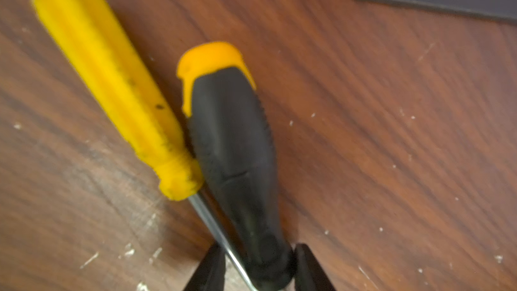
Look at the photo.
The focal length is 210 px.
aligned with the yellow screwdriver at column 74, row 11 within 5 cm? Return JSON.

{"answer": false}

